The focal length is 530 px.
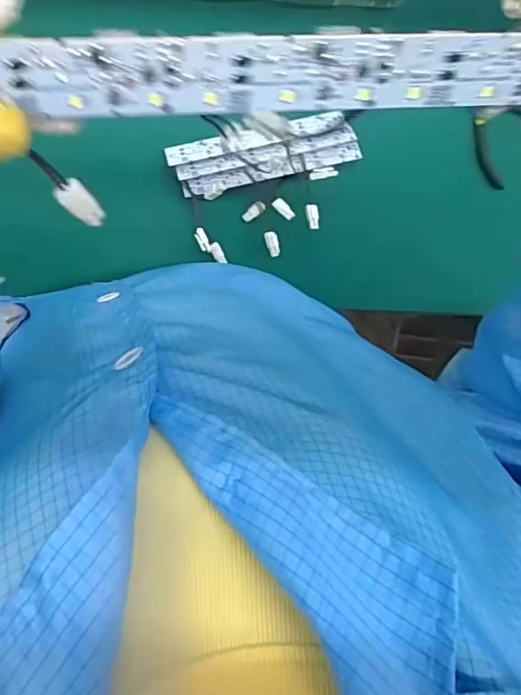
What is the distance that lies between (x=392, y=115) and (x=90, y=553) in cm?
50.3

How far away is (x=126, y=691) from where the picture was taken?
19.3cm

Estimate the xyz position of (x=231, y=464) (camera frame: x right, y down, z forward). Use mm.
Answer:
(-14, 43, 225)

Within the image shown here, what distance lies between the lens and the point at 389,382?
0.374m

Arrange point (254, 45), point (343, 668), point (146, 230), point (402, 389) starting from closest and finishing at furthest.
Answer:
point (254, 45) → point (343, 668) → point (402, 389) → point (146, 230)

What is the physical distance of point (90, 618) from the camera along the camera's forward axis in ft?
0.580

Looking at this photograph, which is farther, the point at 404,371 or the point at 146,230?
the point at 146,230

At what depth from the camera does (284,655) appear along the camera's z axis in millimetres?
208

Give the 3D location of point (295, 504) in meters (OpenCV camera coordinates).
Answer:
(0.010, 0.054, 0.218)

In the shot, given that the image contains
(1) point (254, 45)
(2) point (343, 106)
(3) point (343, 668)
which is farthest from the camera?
(3) point (343, 668)

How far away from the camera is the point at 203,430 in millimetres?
235

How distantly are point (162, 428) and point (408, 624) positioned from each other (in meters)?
0.107

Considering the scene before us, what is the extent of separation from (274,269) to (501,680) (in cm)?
41.2

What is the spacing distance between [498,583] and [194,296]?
0.259 m

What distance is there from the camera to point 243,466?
0.734ft

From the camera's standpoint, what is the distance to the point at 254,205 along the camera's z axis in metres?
0.562

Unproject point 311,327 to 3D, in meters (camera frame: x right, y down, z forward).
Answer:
(0.035, -0.020, 0.423)

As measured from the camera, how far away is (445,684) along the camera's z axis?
20.0 cm

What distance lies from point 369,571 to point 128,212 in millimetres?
405

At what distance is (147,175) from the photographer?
1.683 ft

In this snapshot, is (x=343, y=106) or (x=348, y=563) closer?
(x=343, y=106)

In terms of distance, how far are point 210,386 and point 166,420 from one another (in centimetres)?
4.6

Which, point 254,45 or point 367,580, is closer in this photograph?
point 254,45
